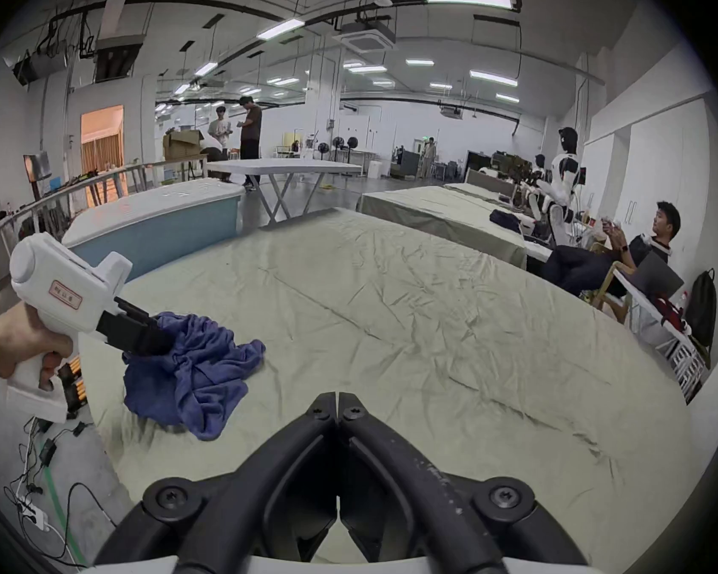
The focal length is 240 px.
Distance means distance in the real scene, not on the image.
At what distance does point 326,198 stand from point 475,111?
701.8 centimetres

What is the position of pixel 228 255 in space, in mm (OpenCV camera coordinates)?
(-371, -93, 620)

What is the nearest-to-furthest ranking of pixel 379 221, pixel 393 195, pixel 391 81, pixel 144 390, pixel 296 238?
1. pixel 144 390
2. pixel 296 238
3. pixel 379 221
4. pixel 393 195
5. pixel 391 81

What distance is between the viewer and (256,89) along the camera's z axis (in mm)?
6433

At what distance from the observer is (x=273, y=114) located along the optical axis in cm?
697.4

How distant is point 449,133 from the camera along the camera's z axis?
22.676 ft

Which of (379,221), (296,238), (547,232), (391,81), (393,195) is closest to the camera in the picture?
(296,238)

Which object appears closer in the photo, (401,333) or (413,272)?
(401,333)

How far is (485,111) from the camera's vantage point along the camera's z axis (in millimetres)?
6075

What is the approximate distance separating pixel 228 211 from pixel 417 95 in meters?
9.306

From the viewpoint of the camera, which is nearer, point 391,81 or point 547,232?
point 547,232

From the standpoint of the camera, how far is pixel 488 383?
373 mm

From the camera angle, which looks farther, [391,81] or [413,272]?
[391,81]

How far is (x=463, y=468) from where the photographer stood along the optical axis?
0.245 metres

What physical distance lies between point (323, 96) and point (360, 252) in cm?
841.0

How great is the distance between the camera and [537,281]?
2.567 ft

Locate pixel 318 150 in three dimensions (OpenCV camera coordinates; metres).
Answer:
(-1.145, -4.041, 6.314)

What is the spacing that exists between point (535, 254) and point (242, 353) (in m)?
2.278

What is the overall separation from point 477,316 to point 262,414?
0.504 meters

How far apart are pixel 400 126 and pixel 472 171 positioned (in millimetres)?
4087

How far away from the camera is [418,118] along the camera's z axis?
22.798 ft

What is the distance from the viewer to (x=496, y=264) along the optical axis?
0.849 m

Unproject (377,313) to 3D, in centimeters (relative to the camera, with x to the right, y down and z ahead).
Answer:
(3.9, 5.6, 50.1)
